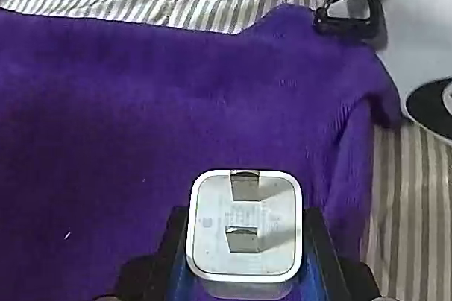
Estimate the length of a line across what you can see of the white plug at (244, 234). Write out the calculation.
Actual span ≈ 2.6 cm
Edge pixels: (187, 233), (301, 236)
Apparent span = √((301 − 187)² + (236 − 233)²) = 114 px
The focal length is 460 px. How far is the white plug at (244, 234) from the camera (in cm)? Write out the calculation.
Depth = focal length × actual span ÷ apparent span = 460 × 2.6 ÷ 114 = 10.5 cm
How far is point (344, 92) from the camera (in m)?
0.221
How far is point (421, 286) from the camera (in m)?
0.195
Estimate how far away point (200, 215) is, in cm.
10.2
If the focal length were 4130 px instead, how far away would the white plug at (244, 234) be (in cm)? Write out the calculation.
Depth = focal length × actual span ÷ apparent span = 4130 × 2.6 ÷ 114 = 94.2 cm
